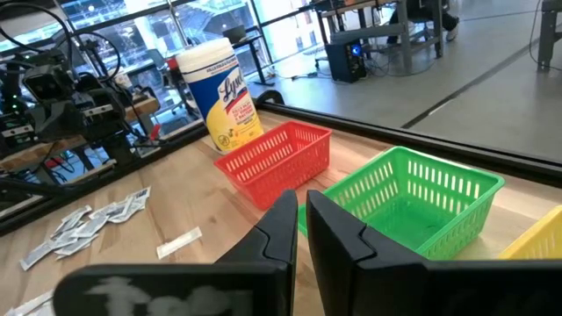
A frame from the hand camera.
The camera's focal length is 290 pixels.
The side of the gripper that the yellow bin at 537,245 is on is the right.
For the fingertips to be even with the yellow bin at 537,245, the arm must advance six centimetres.
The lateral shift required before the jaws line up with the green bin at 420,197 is fourteen centimetres right.
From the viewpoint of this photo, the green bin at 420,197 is thirty centimetres away.
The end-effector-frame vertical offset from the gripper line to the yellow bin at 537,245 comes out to six centimetres down.
